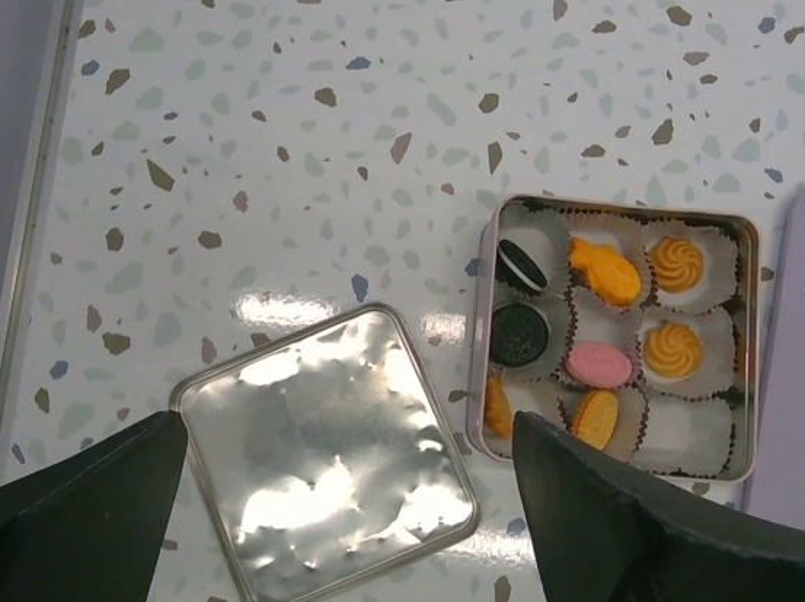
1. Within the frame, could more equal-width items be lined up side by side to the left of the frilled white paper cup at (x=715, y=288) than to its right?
Yes
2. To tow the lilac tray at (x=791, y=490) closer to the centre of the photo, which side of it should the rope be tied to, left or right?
Left
